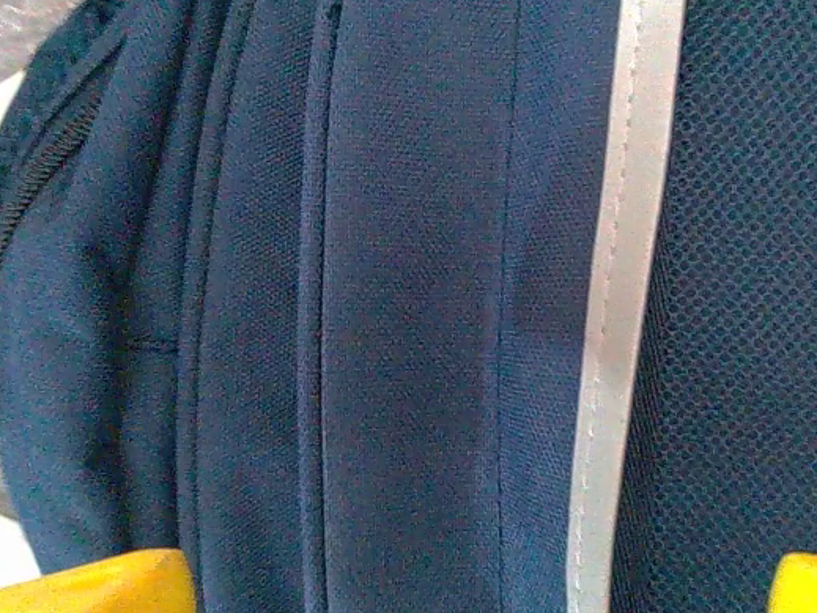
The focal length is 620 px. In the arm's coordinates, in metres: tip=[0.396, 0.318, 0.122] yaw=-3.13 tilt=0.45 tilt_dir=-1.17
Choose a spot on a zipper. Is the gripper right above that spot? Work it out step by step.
Zipper: pixel (62, 145)
Going straight down, the gripper lands at: (502, 533)
Error right in the picture: about -0.100 m
Error up in the picture: about 0.078 m
Picture right, in the arm's axes = (cos(yaw), sin(yaw)) = (cos(-3.13), sin(-3.13)) = (-1.000, -0.012)
Picture up, in the arm's axes = (-sin(yaw), cos(yaw)) = (0.012, -1.000)
Move = error right * picture right + error up * picture up = -0.100 * (-1.000, -0.012) + 0.078 * (0.012, -1.000) = (0.101, -0.077) m
Target = tip + move = (0.396, 0.318) + (0.101, -0.077) = (0.497, 0.241) m
Length of the move = sqrt(0.101^2 + (-0.077)^2) = 0.127 m
Lined up (within 0.02 m)? 0.127 >= 0.02, so no
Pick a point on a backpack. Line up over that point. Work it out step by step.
Backpack: pixel (328, 245)
Going straight down, the gripper lands at: (502, 533)
Error right in the picture: about -0.033 m
Error up in the picture: about 0.054 m
Picture right, in the arm's axes = (cos(yaw), sin(yaw)) = (cos(-3.13), sin(-3.13)) = (-1.000, -0.012)
Picture up, in the arm's axes = (-sin(yaw), cos(yaw)) = (0.012, -1.000)
Move = error right * picture right + error up * picture up = -0.033 * (-1.000, -0.012) + 0.054 * (0.012, -1.000) = (0.034, -0.054) m
Target = tip + move = (0.396, 0.318) + (0.034, -0.054) = (0.430, 0.264) m
Length of the move = sqrt(0.034^2 + (-0.054)^2) = 0.064 m
Lined up already (within 0.02 m)? 0.064 >= 0.02, so no
